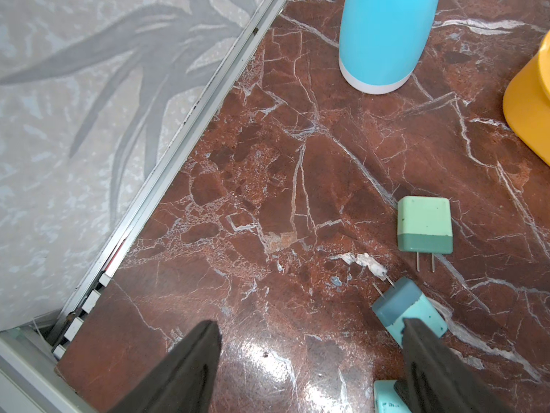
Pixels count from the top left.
<question>Is the robot's tool lined up with the sage green plug located at x=425, y=229, allowing 4.8 centimeters of error?</question>
<answer>No</answer>
<question>How far must the end effector move forward until its tips are level with the smooth light-blue bottle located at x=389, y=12 in cm?</question>
<answer>15.9 centimeters</answer>
<question>To get my fingers lined up with the smooth light-blue bottle, which way and how far do I move sideways in cm?</question>
<answer>Right by 6.1 centimeters</answer>
<question>Is the gripper going to be short of the sage green plug located at x=425, y=229 even after moving 6 centimeters in the direction it points?</question>
<answer>Yes</answer>
